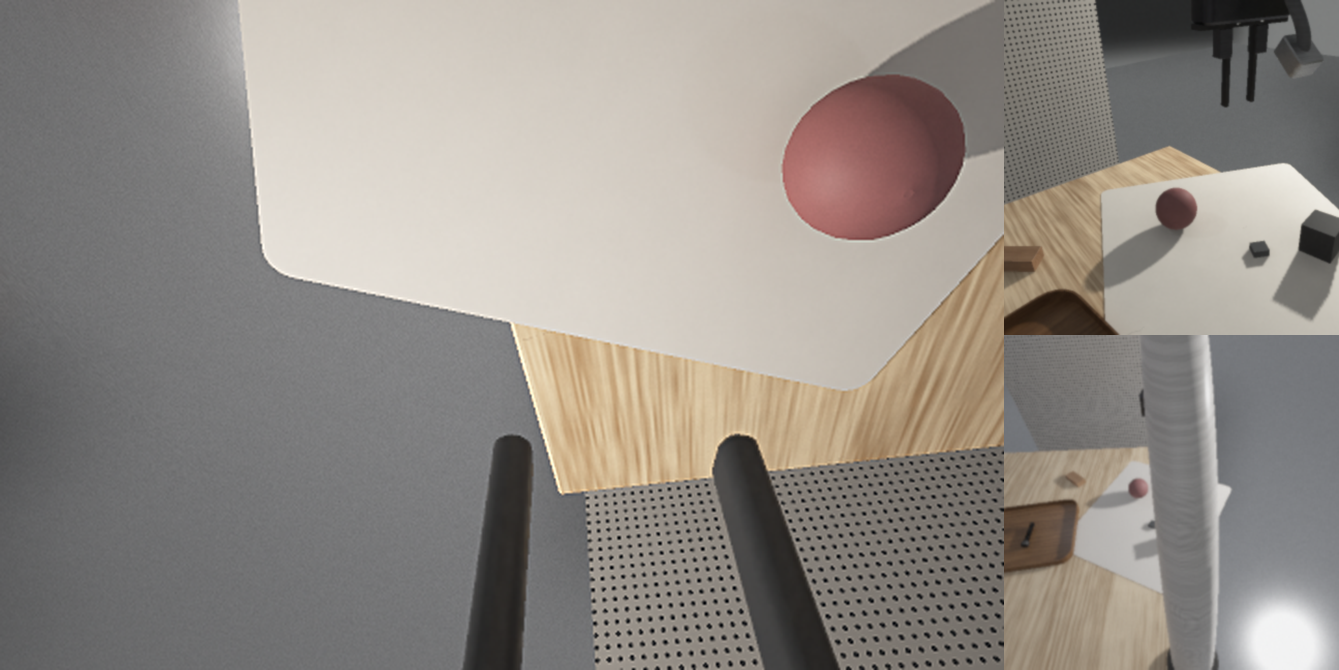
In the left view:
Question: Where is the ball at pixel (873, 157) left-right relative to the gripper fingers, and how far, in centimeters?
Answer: right 9 centimeters

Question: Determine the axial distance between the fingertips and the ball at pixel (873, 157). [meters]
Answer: 0.10 meters

